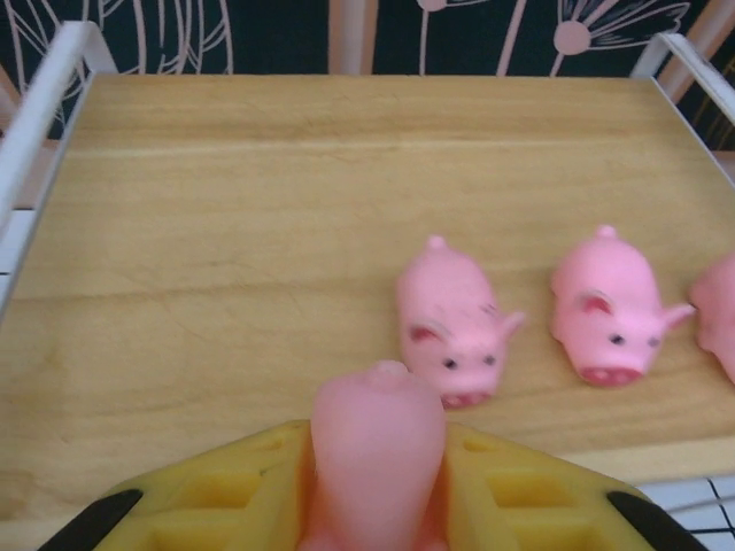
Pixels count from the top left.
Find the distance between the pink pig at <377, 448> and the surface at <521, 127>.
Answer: 7.3 inches
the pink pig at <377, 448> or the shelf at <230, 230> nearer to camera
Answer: the pink pig
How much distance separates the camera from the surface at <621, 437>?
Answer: 5.4 inches
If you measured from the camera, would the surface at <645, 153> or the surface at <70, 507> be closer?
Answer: the surface at <70, 507>
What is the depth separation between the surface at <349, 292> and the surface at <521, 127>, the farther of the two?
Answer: 2.3 inches
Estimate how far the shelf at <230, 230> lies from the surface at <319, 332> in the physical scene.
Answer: 2.1 inches
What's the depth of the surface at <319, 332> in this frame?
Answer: 5.8 inches
